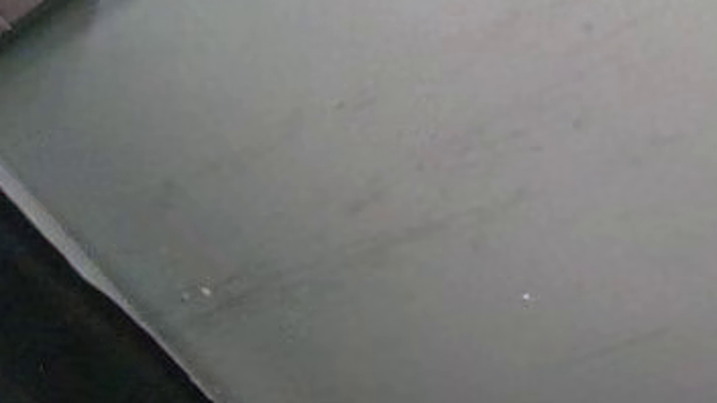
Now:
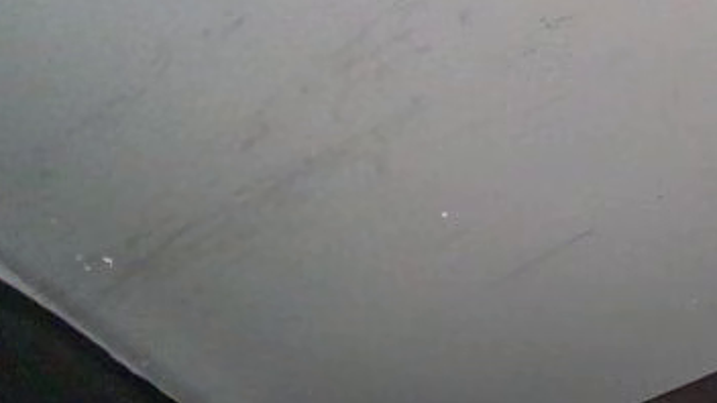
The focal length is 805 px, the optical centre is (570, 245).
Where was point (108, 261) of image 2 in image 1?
[206, 293]
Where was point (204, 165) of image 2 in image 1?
[313, 221]
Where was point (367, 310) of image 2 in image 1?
[437, 373]
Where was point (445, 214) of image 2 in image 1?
[527, 297]
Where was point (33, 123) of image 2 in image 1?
[167, 161]
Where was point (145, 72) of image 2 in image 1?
[277, 131]
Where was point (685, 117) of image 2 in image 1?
out of view
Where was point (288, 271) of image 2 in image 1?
[369, 327]
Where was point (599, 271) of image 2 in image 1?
[664, 371]
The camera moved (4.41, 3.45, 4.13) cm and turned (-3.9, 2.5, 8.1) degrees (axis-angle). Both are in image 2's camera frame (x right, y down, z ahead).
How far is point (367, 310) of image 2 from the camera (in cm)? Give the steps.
In image 1: (437, 373)
Lens distortion: small
Without the rotation = (437, 373) rotated by (3.9, -2.5, -8.1) degrees = (418, 338)
Parallax in x = 418 - 367 = 51 px
Pixels from centre = 418 - 570 = -152 px
Depth = (focal length * move right - pixels from centre * move ahead) / parallax = (805 * 4.41 - (-152) * 4.13) / 51 = (3550.05 - (-627.76)) / 51 = 4177.81 / 51 = 81.9 cm
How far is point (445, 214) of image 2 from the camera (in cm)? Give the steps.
In image 1: (527, 297)
Lens distortion: small
Without the rotation = (527, 297) rotated by (3.9, -2.5, -8.1) degrees = (496, 250)
Parallax in x = 496 - 445 = 51 px
Pixels from centre = 496 - 570 = -74 px
Depth = (focal length * move right - pixels from centre * move ahead) / parallax = (805 * 4.41 - (-74) * 4.13) / 51 = (3550.05 - (-305.62)) / 51 = 3855.67 / 51 = 75.6 cm
